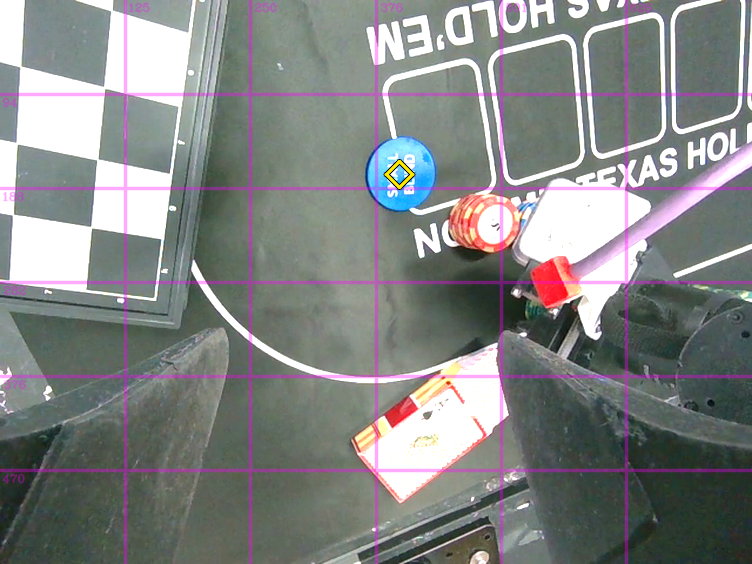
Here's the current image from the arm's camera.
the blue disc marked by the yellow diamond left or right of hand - Right
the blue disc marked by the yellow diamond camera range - 316 millimetres
